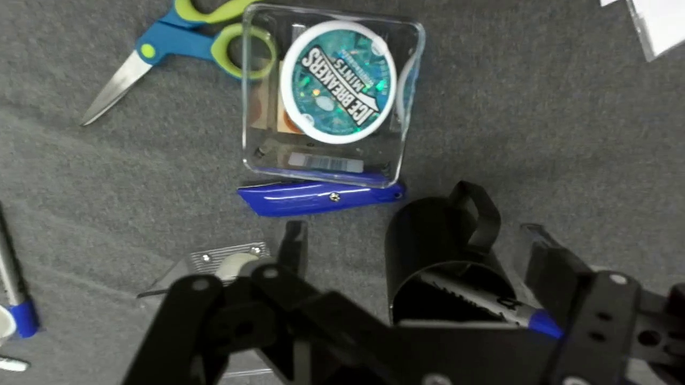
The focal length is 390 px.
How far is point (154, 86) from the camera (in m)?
0.311
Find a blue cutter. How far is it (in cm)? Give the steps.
Position in the image: (321, 198)
Opposite edges: (245, 201), (405, 193)
Apparent size = √((405 - 245)² + (201 - 193)²) = 160 px
Actual size ≈ 13.8 cm
Depth = focal length · actual size / apparent size = 390 · 13.8 / 160 = 33.6 cm
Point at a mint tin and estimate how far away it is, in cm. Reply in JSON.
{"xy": [337, 82], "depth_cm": 25.8}
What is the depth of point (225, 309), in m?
0.107
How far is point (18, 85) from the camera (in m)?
0.317
